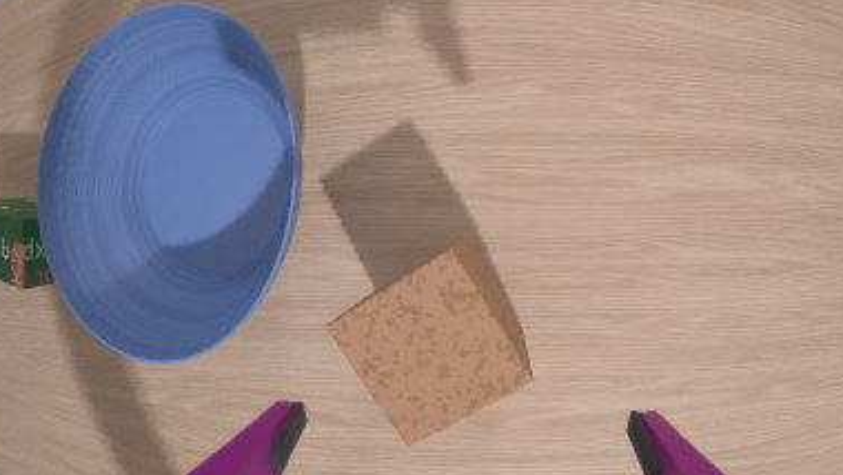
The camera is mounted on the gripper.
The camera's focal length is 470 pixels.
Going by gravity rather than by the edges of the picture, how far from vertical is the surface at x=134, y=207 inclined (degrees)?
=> about 34°
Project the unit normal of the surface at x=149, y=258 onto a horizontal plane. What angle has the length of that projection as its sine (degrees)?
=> about 57°
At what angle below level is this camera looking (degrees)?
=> about 80°
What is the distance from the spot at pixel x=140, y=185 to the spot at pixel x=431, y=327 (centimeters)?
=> about 23 cm
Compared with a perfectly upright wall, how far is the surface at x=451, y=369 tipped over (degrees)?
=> about 90°
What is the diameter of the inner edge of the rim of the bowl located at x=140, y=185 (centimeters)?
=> about 18 cm
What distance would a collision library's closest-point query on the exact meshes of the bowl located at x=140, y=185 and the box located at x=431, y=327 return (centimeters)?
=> about 3 cm
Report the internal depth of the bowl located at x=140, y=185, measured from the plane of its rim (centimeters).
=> about 7 cm
